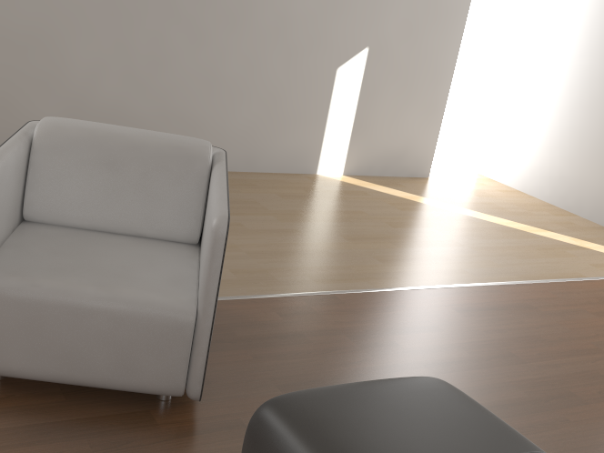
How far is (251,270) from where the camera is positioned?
378 cm

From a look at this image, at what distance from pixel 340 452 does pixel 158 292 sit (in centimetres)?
82

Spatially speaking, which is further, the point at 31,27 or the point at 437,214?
the point at 437,214

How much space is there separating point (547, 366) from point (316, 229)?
5.33ft

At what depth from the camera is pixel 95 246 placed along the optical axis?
2.67 meters

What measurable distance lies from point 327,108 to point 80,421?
12.3 ft

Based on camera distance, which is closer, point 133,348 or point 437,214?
point 133,348

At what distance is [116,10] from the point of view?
472cm

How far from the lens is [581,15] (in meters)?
6.08

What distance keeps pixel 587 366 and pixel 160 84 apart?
9.83ft

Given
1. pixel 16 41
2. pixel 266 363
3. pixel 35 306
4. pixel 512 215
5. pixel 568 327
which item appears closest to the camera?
pixel 35 306

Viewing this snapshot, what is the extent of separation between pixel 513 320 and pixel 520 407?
0.87 m

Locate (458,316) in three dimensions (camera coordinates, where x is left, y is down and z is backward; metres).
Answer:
(-0.71, 0.41, -3.72)

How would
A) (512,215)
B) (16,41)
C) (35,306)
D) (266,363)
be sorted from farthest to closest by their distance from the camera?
(512,215) → (16,41) → (266,363) → (35,306)

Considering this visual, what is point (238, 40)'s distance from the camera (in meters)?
5.19

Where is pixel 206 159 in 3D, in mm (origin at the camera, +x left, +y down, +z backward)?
(345, -240, -2884)

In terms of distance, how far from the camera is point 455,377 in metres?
3.10

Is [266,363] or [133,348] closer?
[133,348]

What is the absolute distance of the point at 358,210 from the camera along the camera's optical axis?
16.8ft

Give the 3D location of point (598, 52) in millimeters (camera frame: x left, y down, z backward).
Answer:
(-2128, -1250, -5954)

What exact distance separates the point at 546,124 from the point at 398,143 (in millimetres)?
1176

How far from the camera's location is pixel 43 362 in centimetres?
235

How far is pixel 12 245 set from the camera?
100 inches
